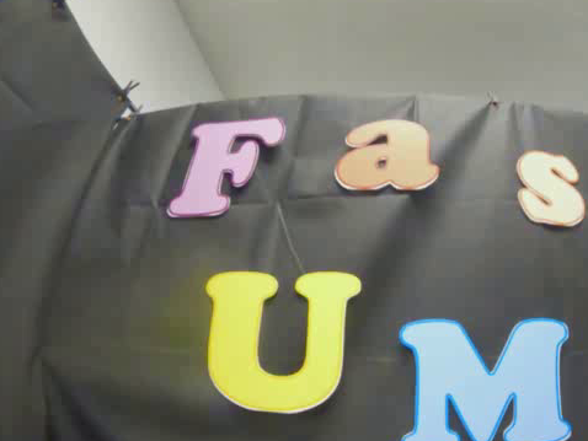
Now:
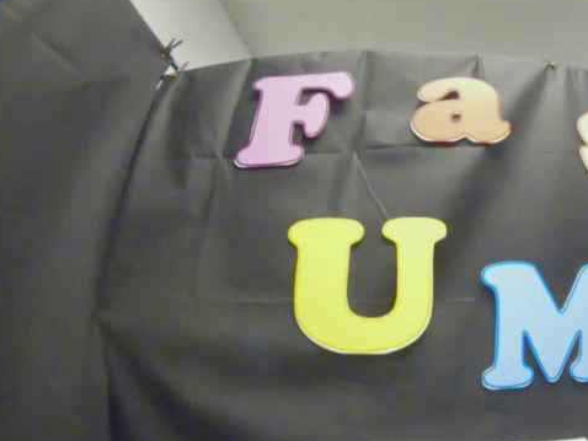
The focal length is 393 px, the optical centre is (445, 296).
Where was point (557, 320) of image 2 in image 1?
[487, 381]
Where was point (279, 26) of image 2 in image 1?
[247, 67]
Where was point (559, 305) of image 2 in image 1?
[488, 366]
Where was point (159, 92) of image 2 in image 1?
[111, 135]
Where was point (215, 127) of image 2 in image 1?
[155, 174]
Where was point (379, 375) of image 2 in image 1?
[294, 433]
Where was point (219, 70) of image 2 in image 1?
[167, 115]
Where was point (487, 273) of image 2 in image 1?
[406, 332]
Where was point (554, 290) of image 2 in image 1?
[482, 350]
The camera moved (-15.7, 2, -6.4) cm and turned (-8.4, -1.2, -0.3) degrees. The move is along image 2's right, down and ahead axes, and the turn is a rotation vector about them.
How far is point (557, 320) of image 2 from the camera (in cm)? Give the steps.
Match in image 1: (487, 381)
Lens distortion: too large to triangulate
Estimated depth ≈ 88.3 cm
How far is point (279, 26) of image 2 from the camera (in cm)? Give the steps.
Match in image 1: (247, 67)
Lens distortion: too large to triangulate
Estimated depth ≈ 172.3 cm
